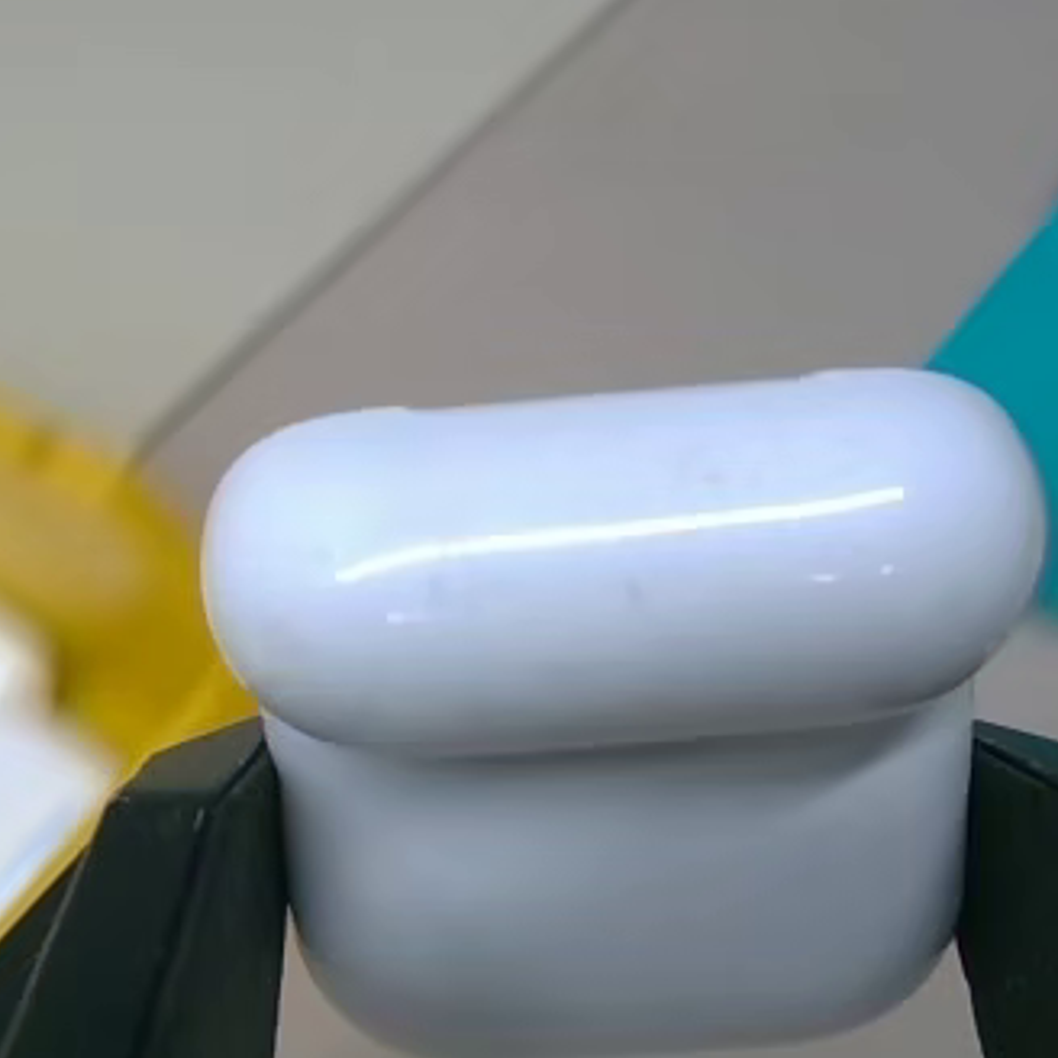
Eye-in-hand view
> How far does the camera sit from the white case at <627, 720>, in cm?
Its depth is about 7.7 cm.
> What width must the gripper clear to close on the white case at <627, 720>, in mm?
Maybe 47 mm.
